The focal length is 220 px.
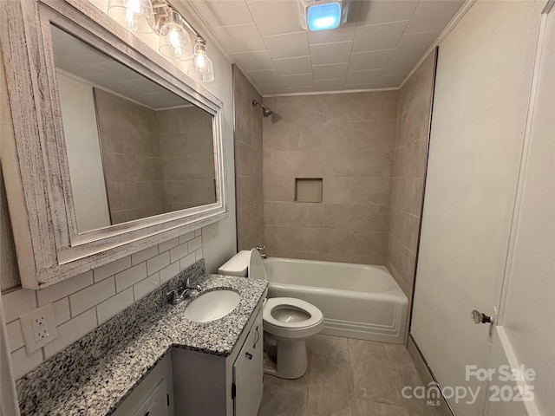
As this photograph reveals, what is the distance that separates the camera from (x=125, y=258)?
890mm

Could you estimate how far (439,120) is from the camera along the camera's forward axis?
1.52 meters

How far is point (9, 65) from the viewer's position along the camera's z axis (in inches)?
19.8

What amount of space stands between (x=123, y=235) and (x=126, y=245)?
4 cm

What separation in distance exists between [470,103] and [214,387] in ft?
6.19

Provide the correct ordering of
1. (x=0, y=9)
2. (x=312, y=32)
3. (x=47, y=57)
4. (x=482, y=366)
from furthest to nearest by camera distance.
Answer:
(x=312, y=32) > (x=482, y=366) > (x=47, y=57) > (x=0, y=9)

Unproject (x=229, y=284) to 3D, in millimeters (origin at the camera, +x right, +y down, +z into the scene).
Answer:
(-300, 478, 1345)

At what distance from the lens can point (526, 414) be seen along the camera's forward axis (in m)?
0.61

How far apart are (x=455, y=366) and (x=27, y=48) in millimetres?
2210

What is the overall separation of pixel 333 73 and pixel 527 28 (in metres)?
1.42

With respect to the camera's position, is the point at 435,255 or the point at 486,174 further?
the point at 435,255

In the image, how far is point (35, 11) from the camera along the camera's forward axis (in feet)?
1.78

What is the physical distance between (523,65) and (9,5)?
1.62 m

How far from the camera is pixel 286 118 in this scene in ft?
8.58

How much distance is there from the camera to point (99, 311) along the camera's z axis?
0.79 meters

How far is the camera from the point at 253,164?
2396 mm

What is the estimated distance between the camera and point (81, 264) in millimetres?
655

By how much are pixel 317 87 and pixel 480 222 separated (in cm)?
199

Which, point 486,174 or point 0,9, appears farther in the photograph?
point 486,174

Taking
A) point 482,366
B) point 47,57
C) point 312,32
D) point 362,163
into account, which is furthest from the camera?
point 362,163

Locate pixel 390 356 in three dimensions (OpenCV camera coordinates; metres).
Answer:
(0.97, 1.28, 1.85)

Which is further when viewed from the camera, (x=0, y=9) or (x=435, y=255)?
(x=435, y=255)

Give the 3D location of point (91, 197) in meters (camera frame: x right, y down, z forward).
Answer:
(-0.64, -0.04, 0.75)
